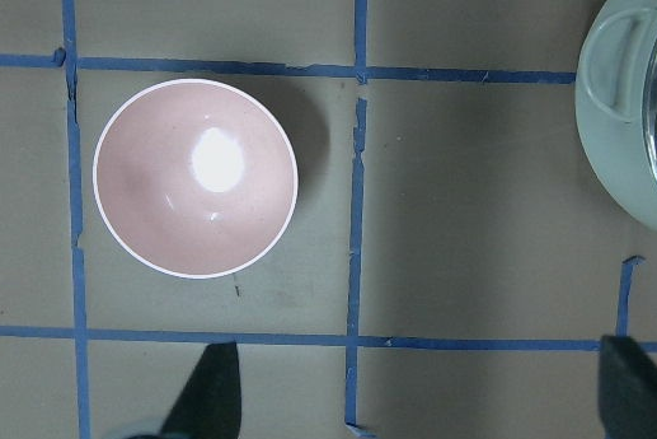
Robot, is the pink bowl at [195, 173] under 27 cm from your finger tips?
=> No
